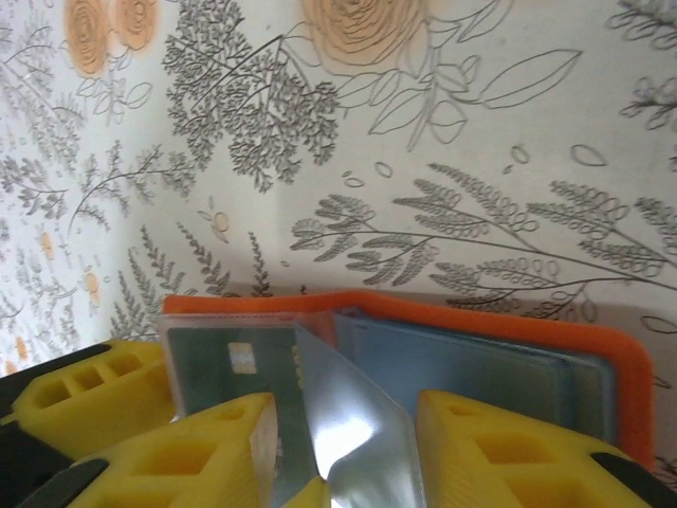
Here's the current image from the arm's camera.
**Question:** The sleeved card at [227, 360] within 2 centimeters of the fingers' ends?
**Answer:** No

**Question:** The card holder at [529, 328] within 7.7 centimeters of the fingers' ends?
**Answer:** Yes

